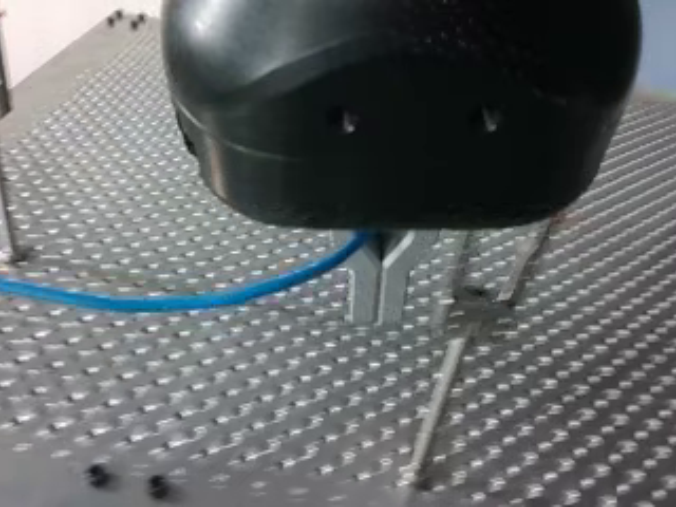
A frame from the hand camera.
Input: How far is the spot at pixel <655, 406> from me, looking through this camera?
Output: 15.8 inches
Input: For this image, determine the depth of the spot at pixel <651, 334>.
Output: 18.0 inches
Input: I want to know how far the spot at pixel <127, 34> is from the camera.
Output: 31.7 inches
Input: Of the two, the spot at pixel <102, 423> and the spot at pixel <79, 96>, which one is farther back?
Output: the spot at pixel <79, 96>
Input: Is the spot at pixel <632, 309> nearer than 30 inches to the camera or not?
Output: yes
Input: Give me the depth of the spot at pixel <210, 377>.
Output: 14.7 inches
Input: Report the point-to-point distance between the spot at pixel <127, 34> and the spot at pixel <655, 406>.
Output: 28.1 inches
